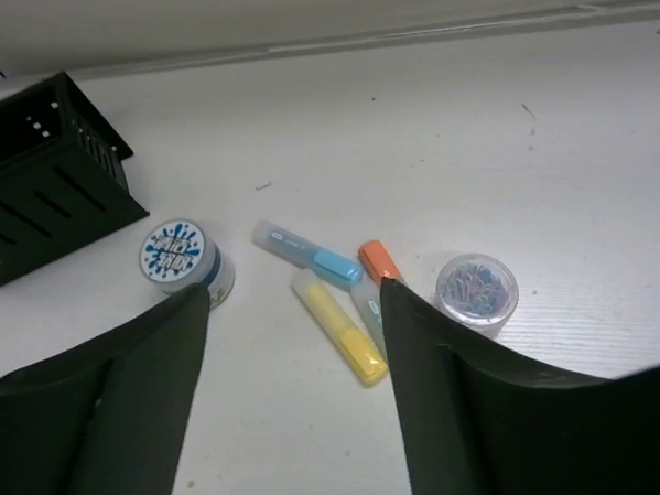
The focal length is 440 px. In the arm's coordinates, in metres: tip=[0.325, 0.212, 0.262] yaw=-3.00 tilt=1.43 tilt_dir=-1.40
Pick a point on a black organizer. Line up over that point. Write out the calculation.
Black organizer: at (41, 189)
Going straight down, the gripper lands at: (365, 410)
Error right in the picture ≈ -0.275 m
Error up in the picture ≈ 0.184 m
Picture right, in the arm's axes = (cos(yaw), sin(yaw)) = (cos(-3.00), sin(-3.00)) = (-0.990, -0.141)
Picture up, in the arm's axes = (-sin(yaw), cos(yaw)) = (0.141, -0.990)
Move = error right * picture right + error up * picture up = -0.275 * (-0.990, -0.141) + 0.184 * (0.141, -0.990) = (0.298, -0.143) m
Goal = tip + move = (0.325, 0.212) + (0.298, -0.143) = (0.623, 0.069) m
Length of the move = sqrt(0.298^2 + (-0.143)^2) = 0.331 m
Lined up before moving (within 0.02 m)? 0.331 >= 0.02, so no
